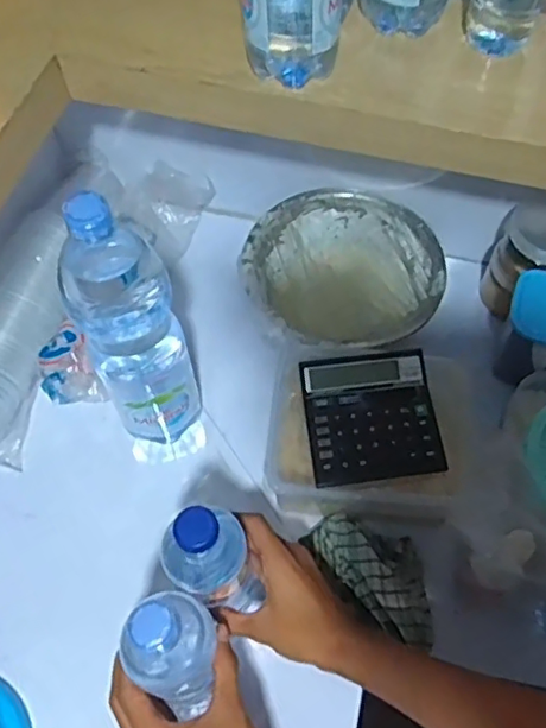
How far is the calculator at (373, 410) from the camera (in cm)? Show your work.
Edges: (306, 431), (435, 411)
Actual span ≈ 12.8 cm
Apparent span = sqrt((435 - 306)^2 + (431 - 411)^2) = 131 px
Focal length ≈ 670 px
Depth = focal length * actual span / apparent span = 670 * 12.8 / 131 = 65.5 cm
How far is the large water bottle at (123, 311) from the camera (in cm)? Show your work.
Edges: (74, 195), (194, 453)
Actual span ≈ 25.9 cm
Apparent span = sqrt((194 - 74)^2 + (453 - 195)^2) = 285 px
Depth = focal length * actual span / apparent span = 670 * 25.9 / 285 = 60.9 cm
